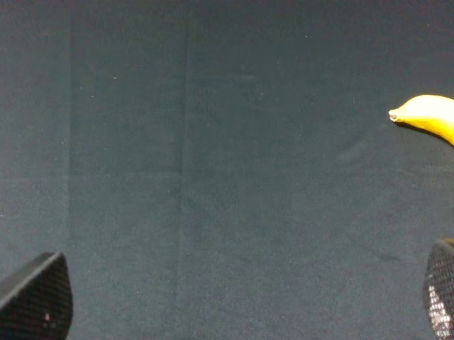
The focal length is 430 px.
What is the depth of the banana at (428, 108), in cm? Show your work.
True span ≈ 3.5 cm
Edges: (421, 129), (434, 95)
Span in pixels = sqrt((434 - 421)^2 + (129 - 95)^2) = 36 px
Distance = focal length * true span / span in pixels = 430 * 3.5 / 36 = 41.8 cm
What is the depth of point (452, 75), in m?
0.482
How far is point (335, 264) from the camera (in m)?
0.363
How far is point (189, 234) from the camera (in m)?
0.373
